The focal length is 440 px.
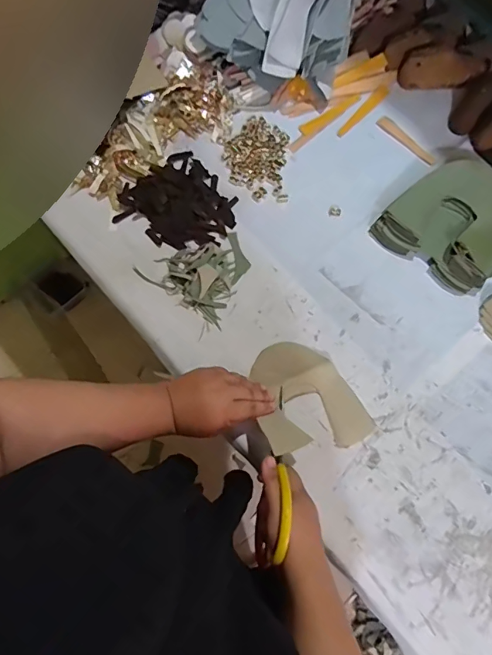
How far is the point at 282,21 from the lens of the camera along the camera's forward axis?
0.645 m

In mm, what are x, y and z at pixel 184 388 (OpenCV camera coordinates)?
(-75, 74, 526)

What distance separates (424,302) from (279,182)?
0.934ft

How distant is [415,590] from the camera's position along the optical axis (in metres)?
0.535

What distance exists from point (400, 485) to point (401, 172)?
0.469m

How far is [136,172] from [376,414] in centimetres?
50.8

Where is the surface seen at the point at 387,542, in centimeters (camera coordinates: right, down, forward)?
(17.8, 27.2, 54.9)

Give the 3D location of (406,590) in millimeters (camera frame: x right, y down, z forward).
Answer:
(197, 324, 535)

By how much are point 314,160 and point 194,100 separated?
0.220 metres

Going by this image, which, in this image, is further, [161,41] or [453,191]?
[161,41]

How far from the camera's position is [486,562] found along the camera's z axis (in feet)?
1.801

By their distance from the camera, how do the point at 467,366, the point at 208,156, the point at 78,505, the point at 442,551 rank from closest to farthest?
the point at 78,505, the point at 442,551, the point at 467,366, the point at 208,156

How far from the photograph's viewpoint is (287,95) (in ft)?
2.374

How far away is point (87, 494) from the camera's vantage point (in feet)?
1.105

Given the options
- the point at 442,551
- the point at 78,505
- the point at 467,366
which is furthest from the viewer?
the point at 467,366

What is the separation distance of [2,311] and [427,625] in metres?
1.464

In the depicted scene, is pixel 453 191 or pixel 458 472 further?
pixel 453 191

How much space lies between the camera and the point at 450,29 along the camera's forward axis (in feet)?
2.648

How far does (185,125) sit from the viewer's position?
71.2cm

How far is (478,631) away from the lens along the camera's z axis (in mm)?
526

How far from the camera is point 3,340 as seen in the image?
4.961 feet

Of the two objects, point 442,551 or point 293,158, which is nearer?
point 442,551

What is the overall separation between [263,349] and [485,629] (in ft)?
1.427
